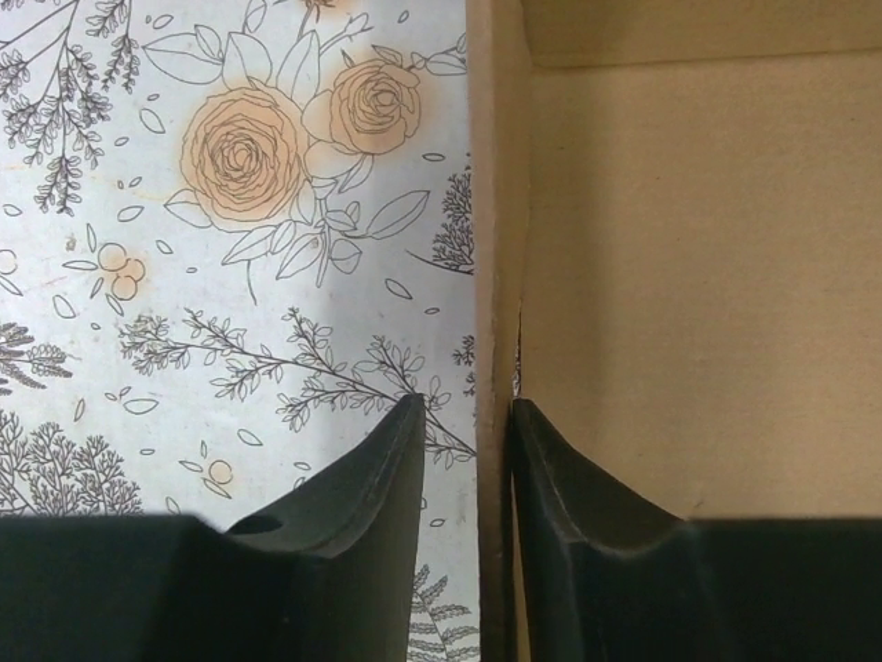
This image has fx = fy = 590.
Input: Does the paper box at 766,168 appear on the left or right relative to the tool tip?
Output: Right.
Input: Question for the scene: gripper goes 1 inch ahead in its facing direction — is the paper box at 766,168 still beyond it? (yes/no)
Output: Yes.
